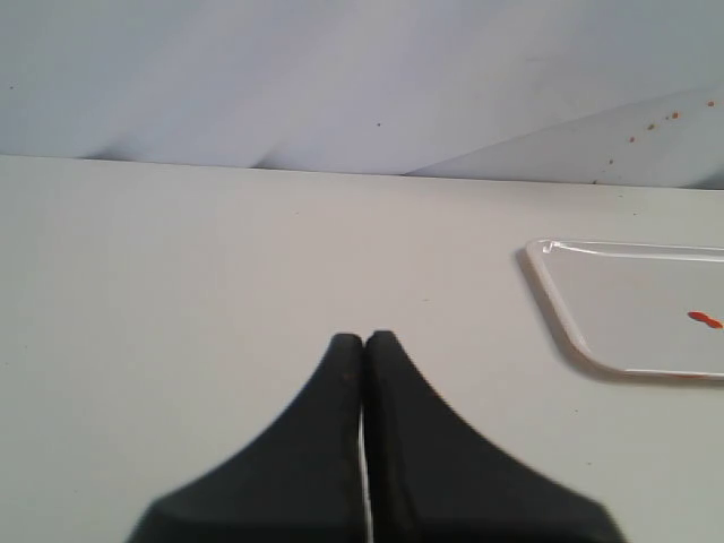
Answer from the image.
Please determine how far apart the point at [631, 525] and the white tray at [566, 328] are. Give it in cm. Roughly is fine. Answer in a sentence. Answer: The vector from the point at [631, 525] to the white tray at [566, 328] has a length of 16 centimeters.
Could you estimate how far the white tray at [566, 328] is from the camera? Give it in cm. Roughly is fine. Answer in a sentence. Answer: In camera coordinates, the white tray at [566, 328] has a depth of 44 centimeters.
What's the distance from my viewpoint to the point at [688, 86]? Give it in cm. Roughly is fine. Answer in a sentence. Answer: The distance between the camera and the point at [688, 86] comes out to 66 centimeters.
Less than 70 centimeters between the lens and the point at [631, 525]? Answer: yes
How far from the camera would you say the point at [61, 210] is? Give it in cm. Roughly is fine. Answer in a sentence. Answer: The distance from the camera to the point at [61, 210] is 58 centimeters.
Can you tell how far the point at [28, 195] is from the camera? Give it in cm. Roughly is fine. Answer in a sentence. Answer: The range from the camera to the point at [28, 195] is 61 centimeters.
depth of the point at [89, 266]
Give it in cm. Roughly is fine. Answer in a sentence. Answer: The photo places the point at [89, 266] at a depth of 49 centimeters.
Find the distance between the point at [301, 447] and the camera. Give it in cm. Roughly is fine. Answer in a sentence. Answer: The distance from the camera to the point at [301, 447] is 7 centimeters.
